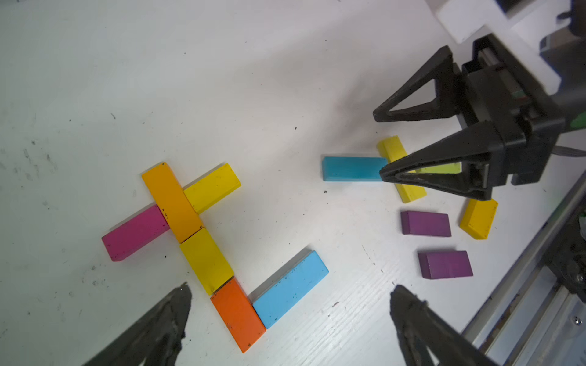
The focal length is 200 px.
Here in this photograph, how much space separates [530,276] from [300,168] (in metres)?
0.345

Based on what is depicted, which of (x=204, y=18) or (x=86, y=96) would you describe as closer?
(x=86, y=96)

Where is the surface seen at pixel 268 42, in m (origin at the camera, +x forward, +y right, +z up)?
(0.341, -0.035, 0.214)

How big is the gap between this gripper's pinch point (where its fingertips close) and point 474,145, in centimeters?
15.6

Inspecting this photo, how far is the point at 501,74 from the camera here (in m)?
0.164

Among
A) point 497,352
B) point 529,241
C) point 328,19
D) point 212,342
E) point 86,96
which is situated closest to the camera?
point 212,342

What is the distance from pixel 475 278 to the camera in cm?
26.9

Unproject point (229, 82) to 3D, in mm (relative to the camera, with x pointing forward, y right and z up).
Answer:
(309, -91, 138)

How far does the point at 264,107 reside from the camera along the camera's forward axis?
30.4 cm

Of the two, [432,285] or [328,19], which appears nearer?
[432,285]

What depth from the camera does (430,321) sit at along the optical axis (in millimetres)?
70

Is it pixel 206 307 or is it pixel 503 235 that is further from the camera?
pixel 503 235

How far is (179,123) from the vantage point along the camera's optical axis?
28.0 cm

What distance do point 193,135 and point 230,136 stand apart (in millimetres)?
48

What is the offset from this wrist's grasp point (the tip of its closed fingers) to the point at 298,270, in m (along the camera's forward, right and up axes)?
(0.137, 0.010, -0.044)

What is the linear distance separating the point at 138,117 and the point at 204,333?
10.36 inches

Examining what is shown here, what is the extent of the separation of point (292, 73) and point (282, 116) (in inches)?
3.09

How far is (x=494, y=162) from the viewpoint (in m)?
0.142

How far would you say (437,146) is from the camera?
160mm

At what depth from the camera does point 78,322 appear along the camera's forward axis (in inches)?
8.08

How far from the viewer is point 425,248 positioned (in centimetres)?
27.2

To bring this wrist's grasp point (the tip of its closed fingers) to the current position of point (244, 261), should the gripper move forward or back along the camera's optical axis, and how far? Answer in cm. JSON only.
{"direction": "forward", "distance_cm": 14.7}

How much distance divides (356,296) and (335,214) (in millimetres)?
93

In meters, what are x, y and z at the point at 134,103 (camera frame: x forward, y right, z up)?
(0.280, -0.211, 0.098)

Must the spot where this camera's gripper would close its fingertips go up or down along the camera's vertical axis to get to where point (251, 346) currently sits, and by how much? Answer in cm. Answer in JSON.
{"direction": "down", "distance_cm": 11.6}

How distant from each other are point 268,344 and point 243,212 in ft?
0.450

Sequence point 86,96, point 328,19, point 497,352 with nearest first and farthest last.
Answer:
point 497,352, point 86,96, point 328,19
